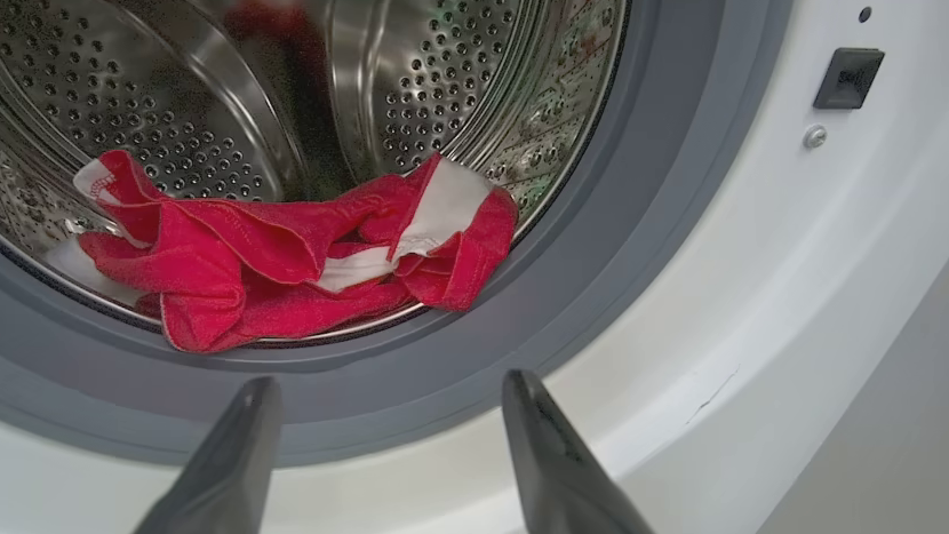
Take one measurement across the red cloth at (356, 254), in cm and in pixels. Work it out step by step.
Real span ~ 19.5 cm
Edges: (84, 250), (504, 257)
Span in the image = sqrt((504 - 84)**2 + (257 - 250)**2) = 420 px
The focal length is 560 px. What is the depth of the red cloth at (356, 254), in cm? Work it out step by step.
Depth = focal length * real span / span in the image = 560 * 19.5 / 420 = 26.0 cm
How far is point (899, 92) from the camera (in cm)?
19.4
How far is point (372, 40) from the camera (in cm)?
42.4
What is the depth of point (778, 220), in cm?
22.2
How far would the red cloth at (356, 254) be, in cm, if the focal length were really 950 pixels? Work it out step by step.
Depth = focal length * real span / span in the image = 950 * 19.5 / 420 = 44.1 cm
